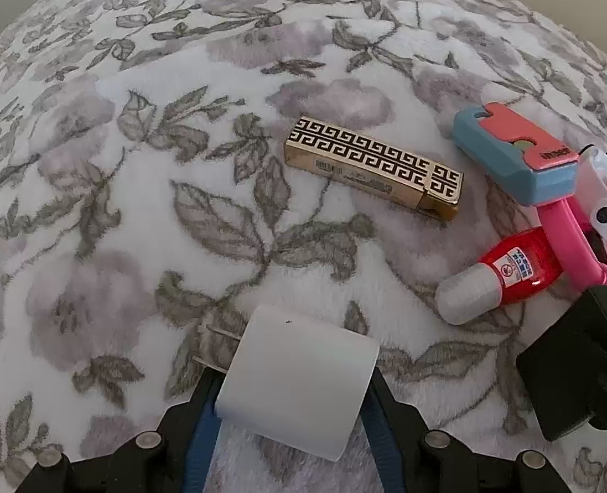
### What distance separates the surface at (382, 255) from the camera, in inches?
5.5 in.

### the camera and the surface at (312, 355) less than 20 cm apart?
yes

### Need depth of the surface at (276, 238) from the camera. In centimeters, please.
14.3 cm.

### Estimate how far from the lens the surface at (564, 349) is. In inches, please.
About 3.7 in from the camera.

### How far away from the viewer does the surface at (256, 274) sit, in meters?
It's about 0.137 m away.

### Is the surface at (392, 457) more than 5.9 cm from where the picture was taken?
yes

